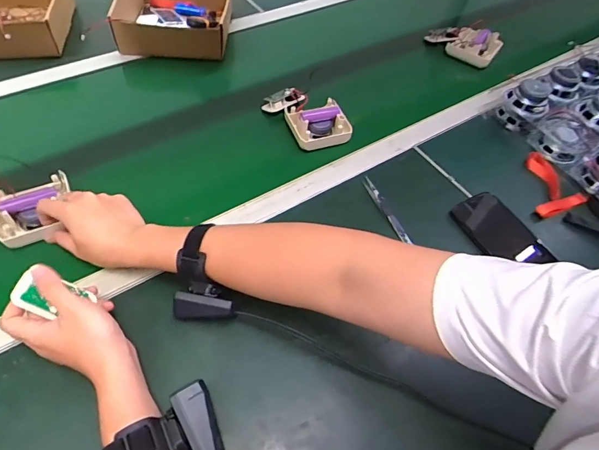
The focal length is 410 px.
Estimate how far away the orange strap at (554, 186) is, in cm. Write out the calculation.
Endpoints: (529, 153), (583, 204)
Real span ≈ 11.6 cm
Span in pixels = √((583 − 529)² + (204 − 153)²) = 74 px
Distance = focal length × real span / span in pixels = 410 × 11.6 / 74 = 64.3 cm
